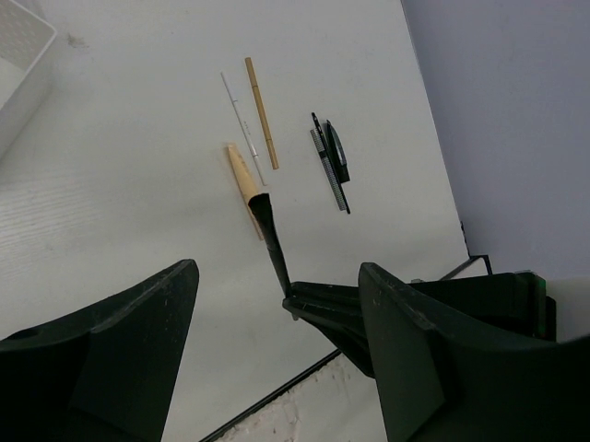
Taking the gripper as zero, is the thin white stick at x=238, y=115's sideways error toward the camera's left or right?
left
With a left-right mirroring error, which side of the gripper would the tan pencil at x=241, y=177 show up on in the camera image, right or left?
right
